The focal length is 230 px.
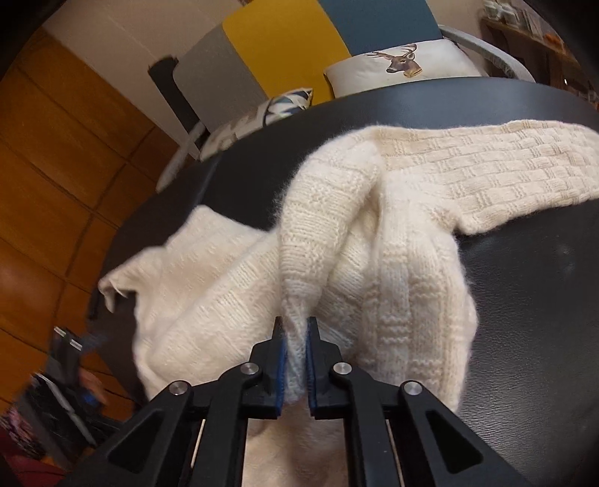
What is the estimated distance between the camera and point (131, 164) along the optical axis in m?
1.115

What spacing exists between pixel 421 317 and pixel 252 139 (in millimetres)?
442

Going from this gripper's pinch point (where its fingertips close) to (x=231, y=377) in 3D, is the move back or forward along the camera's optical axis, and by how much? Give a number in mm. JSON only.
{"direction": "back", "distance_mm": 57}

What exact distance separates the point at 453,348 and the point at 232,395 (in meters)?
0.110

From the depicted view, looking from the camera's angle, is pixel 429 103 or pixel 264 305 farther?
pixel 429 103

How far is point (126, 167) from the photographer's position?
3.540 feet

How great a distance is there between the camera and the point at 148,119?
1179 millimetres

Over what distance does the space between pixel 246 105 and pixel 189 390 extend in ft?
3.585

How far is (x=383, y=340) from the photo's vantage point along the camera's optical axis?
11.7cm

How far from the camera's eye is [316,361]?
8.4cm

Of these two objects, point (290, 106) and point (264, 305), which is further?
point (290, 106)

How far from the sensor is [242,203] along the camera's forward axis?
32.0cm

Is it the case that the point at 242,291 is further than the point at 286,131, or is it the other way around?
the point at 286,131

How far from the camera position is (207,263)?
23.4 centimetres

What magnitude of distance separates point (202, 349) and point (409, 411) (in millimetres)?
138

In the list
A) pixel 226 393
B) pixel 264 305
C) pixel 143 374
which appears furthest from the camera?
pixel 143 374

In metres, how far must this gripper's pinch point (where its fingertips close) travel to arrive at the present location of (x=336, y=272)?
0.044

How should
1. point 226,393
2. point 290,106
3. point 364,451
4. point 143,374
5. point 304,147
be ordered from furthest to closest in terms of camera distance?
point 290,106 > point 304,147 > point 143,374 > point 226,393 > point 364,451

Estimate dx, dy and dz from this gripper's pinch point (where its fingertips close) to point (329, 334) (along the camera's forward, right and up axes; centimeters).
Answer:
(1.6, 2.1, -1.0)

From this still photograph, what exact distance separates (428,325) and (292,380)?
7.7cm

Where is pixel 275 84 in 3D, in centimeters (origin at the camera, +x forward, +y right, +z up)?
(72.9, -8.2, 73.6)

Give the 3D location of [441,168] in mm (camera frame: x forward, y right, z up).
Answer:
(176, 141, 92)

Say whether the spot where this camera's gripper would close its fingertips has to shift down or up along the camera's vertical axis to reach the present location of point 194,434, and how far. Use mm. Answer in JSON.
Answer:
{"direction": "down", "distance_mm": 20}

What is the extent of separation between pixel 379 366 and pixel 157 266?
0.319 m

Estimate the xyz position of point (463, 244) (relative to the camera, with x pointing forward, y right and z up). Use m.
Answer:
(0.144, 0.131, 0.015)

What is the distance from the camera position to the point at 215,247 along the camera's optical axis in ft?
0.777

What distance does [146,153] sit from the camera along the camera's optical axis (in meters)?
1.203
